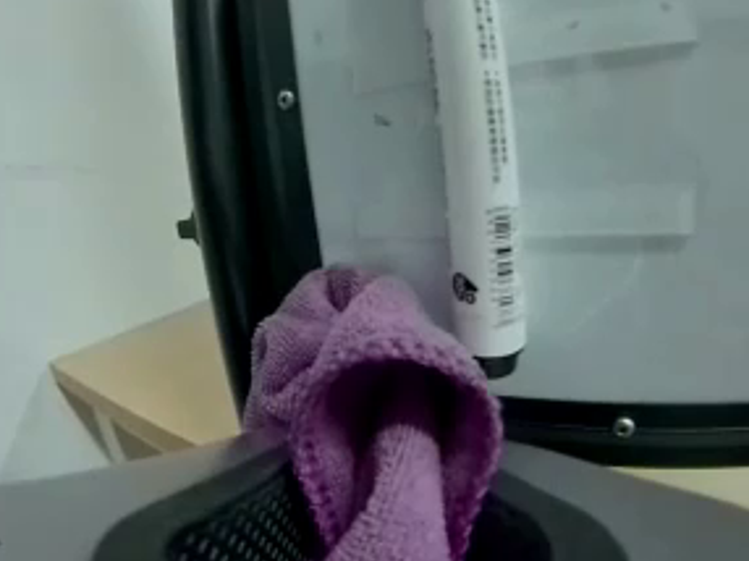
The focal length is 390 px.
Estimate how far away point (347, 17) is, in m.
0.094
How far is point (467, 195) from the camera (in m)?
0.081
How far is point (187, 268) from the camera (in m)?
0.547
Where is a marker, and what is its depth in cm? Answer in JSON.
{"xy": [462, 3], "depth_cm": 7.4}
